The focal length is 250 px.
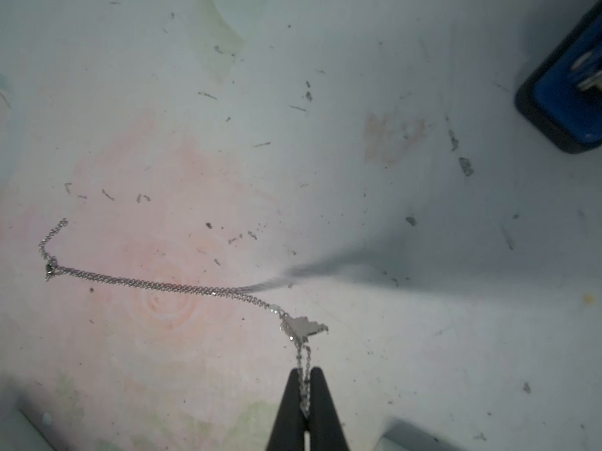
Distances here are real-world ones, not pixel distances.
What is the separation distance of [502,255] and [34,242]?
28.5cm

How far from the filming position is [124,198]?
159 mm

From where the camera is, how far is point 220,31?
0.14 meters

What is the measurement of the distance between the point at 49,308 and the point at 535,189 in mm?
296

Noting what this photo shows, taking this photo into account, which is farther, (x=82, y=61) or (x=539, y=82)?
(x=82, y=61)

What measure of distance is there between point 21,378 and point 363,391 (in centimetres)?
24.7

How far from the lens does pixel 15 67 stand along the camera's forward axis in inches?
6.70

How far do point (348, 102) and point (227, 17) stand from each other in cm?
8.0

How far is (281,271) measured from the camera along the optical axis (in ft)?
0.46

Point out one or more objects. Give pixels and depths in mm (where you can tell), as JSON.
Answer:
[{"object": "butterfly pendant", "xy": [303, 326], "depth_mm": 139}, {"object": "silver necklace", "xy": [155, 286]}]

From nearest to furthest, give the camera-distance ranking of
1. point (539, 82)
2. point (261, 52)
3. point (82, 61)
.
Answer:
point (539, 82) → point (261, 52) → point (82, 61)

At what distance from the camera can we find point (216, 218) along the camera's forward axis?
0.481 feet

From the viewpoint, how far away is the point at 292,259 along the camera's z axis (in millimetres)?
139

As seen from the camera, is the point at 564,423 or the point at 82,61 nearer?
the point at 564,423

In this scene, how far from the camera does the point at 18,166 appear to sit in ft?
0.57

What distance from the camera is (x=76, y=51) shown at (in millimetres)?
160

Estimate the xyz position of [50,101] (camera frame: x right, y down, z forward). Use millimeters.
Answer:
(-161, -74, 166)

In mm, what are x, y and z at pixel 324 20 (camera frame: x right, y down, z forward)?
(12, -95, 129)
